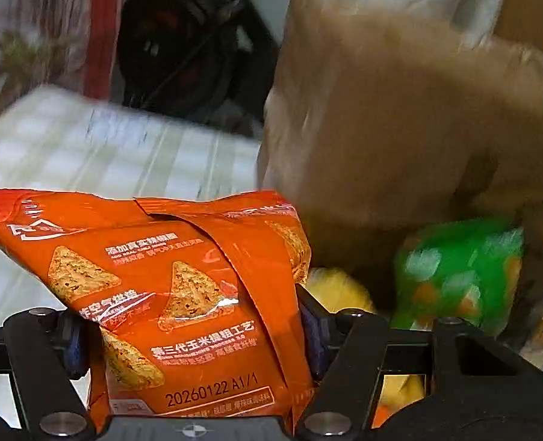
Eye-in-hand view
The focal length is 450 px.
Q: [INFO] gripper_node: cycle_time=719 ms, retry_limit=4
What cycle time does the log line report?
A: The log line reports a cycle time of 719 ms.
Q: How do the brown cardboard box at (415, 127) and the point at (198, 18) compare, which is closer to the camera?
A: The brown cardboard box
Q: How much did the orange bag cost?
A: Can't tell from the photo.
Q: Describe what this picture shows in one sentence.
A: A black gripper is around an orange snack bag printed with pictures of chips, with a brown cardboard box and blurry green and yellow items behind it.
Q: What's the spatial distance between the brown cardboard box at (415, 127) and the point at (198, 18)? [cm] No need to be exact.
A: 120 cm
